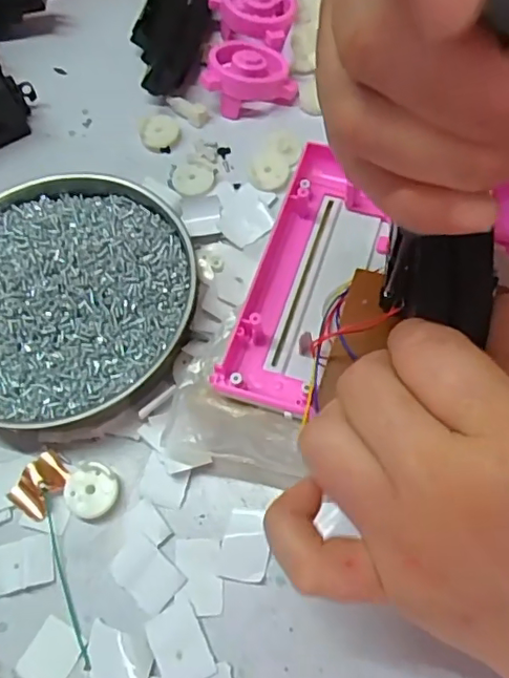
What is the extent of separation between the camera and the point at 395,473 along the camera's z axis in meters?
0.165

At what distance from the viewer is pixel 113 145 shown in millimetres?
356

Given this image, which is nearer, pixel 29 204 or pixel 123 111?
pixel 29 204

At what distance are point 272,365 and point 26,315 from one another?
0.130m

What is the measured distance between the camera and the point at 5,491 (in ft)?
0.883

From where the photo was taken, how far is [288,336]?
10.10 inches

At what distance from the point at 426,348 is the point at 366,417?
27 millimetres

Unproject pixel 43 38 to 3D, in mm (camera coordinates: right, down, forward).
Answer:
(-145, -207, 408)

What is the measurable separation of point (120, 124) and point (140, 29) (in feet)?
0.205

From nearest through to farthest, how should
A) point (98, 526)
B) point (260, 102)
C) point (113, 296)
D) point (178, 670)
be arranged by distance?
1. point (178, 670)
2. point (98, 526)
3. point (113, 296)
4. point (260, 102)

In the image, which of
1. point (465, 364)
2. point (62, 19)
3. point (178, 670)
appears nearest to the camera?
point (465, 364)

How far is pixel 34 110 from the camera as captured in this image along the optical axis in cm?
37.4

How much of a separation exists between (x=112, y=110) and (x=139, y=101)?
0.69 inches

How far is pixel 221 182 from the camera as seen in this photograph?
33.5cm

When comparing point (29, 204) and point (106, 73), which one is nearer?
point (29, 204)

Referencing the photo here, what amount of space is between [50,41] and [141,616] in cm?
36.6

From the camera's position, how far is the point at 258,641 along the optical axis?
23.5 centimetres

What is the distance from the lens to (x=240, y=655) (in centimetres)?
23.4

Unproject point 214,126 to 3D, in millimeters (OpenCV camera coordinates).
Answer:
(-24, -128, 356)

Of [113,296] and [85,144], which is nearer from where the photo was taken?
[113,296]

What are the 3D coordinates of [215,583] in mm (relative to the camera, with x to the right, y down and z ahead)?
(-16, 100, 245)

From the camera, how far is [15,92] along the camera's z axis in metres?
0.358

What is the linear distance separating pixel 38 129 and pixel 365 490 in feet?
1.022
